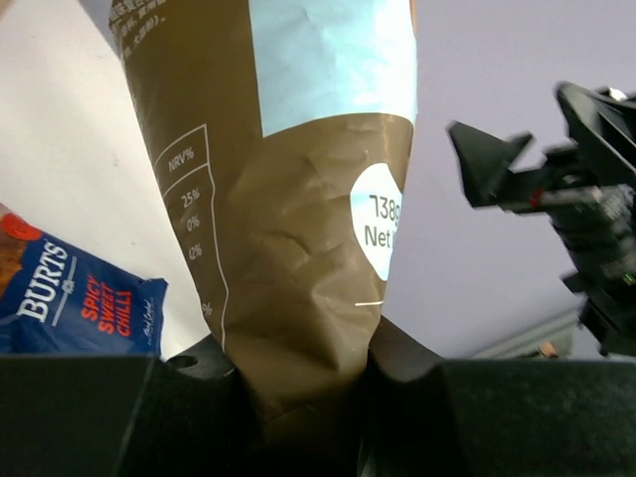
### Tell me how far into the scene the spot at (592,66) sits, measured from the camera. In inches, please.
~23.3 inches

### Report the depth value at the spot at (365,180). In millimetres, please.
~89 millimetres

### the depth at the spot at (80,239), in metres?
~0.397 metres

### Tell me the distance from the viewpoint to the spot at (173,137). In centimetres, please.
~9.1 centimetres

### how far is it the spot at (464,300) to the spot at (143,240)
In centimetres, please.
~58.9 centimetres

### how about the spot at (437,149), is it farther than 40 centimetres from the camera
Yes

